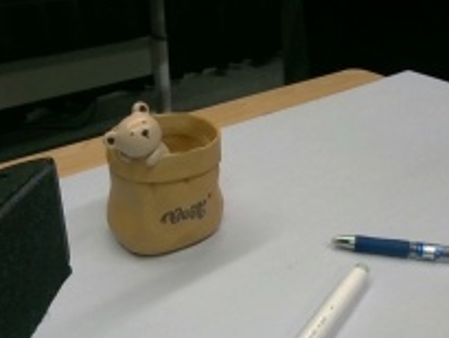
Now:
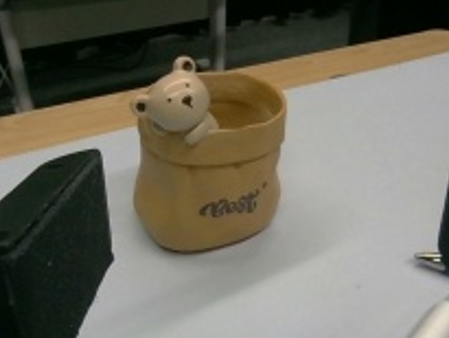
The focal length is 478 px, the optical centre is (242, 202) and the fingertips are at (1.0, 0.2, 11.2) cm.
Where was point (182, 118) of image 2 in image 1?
[142, 147]
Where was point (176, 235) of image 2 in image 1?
[143, 242]
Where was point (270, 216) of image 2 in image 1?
[218, 221]
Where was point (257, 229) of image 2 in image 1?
[208, 232]
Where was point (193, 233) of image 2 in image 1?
[157, 238]
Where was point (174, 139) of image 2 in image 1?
[136, 163]
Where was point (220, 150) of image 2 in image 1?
[172, 169]
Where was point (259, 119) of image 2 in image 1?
[200, 144]
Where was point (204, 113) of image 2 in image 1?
[158, 142]
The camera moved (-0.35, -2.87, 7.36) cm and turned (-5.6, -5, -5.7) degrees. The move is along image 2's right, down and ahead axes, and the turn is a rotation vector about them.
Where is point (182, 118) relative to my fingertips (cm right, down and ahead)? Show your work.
Match in image 1: (142, 147)
Lens distortion: small
Corrected for the turn = (142, 147) rotated by (5.6, 5, 5.7) degrees = (192, 92)
Parallax in y = 92 - 118 = -26 px
Pixels from centre = 92 - 202 = -110 px
Depth = (focal length · move down - pixels from centre · move ahead) / parallax = (478 · (-2.87) - (-110) · 7.36) / (-26) = (-1371.86 - (-809.6)) / (-26) = -562.26 / (-26) = 21.6 cm
Right of the camera = (x - centre x) · depth / focal length = (182 - 242) · 21.6 / 478 = -2.7 cm
Down from the camera = (y - centre y) · depth / focal length = (118 - 202) · 21.6 / 478 = -3.8 cm
From the fingertips = (right, down, depth) - fingertips = (-2.7, -3.8, 21.6) - (1.0, 0.2, 11.2) = (-3.7, -4.0, 10.4) cm
Between the fingers? no
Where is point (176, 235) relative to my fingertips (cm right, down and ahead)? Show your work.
Match in image 1: (143, 242)
Lens distortion: small
Corrected for the turn = (143, 242) rotated by (5.6, 5, 5.7) degrees = (185, 187)
Parallax in y = 187 - 235 = -48 px
Pixels from centre = 187 - 202 = -15 px
Depth = (focal length · move down - pixels from centre · move ahead) / parallax = (478 · (-2.87) - (-15) · 7.36) / (-48) = (-1371.86 - (-110.4)) / (-48) = -1261.46 / (-48) = 26.3 cm
Right of the camera = (x - centre x) · depth / focal length = (176 - 242) · 26.3 / 478 = -3.6 cm
Down from the camera = (y - centre y) · depth / focal length = (235 - 202) · 26.3 / 478 = 1.8 cm
From the fingertips = (right, down, depth) - fingertips = (-3.6, 1.8, 26.3) - (1.0, 0.2, 11.2) = (-4.6, 1.6, 15.1) cm
Between the fingers? no
